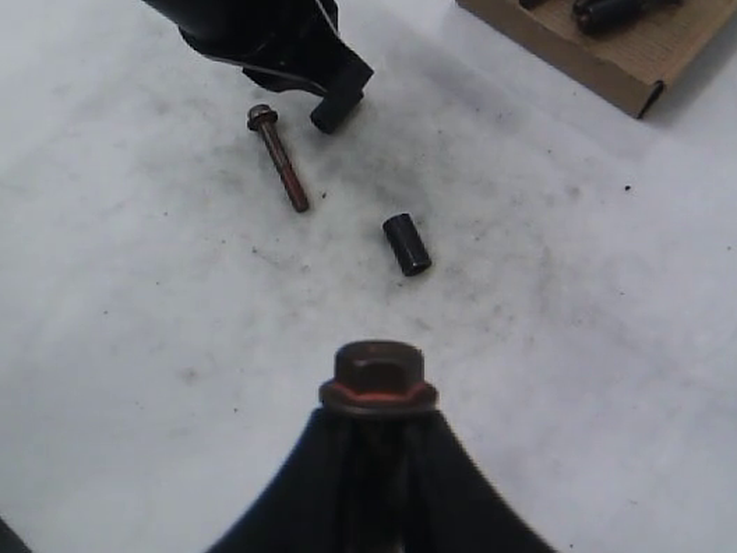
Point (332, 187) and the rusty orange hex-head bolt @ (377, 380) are 0.32 meters apart.
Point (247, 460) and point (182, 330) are 0.09 meters apart.
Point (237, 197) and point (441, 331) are 0.15 meters apart.
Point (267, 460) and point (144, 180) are 0.19 meters apart.
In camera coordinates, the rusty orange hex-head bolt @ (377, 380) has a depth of 0.12 meters.
